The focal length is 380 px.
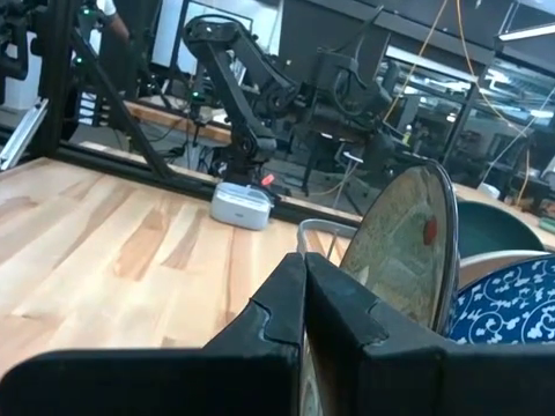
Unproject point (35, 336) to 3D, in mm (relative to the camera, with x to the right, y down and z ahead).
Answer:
(-200, 106, 309)

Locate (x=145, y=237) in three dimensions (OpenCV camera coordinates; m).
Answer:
(-0.185, 0.041, 0.528)

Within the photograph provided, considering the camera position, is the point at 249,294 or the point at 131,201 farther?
the point at 131,201

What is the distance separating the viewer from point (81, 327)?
0.334 m

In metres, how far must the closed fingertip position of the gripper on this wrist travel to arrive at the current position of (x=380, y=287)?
0.066

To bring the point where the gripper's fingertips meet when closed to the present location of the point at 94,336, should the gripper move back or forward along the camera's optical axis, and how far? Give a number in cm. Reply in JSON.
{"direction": "forward", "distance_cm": 21.9}

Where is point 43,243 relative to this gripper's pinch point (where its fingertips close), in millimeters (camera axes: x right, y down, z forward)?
(-284, 23, 328)

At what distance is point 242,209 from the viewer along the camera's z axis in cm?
65.4

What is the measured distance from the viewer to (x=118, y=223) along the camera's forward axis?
0.542 metres

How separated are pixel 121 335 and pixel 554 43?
6036 mm

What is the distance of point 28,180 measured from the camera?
58.6 centimetres

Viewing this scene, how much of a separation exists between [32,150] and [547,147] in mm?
4339

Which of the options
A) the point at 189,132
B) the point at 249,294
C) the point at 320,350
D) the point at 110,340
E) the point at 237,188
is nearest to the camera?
the point at 320,350

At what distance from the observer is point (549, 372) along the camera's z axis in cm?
3.5

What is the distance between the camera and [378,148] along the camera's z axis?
64.6cm

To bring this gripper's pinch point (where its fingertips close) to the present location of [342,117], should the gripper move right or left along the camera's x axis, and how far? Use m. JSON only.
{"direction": "right", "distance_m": 0.100}

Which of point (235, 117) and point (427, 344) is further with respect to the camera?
point (235, 117)

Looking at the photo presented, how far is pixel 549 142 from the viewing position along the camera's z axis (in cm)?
365.3

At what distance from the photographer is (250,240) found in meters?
0.626

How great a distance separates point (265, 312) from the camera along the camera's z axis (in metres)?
0.070

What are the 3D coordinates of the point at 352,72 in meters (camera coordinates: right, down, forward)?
(0.124, -0.225, 0.620)

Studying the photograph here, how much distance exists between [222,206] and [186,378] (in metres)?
0.624

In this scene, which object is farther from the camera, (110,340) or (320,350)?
(110,340)

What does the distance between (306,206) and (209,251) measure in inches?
14.16

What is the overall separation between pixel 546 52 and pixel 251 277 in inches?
226.78

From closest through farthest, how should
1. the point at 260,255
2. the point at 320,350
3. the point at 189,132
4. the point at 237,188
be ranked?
the point at 320,350
the point at 260,255
the point at 237,188
the point at 189,132

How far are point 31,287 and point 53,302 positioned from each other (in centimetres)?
3.1
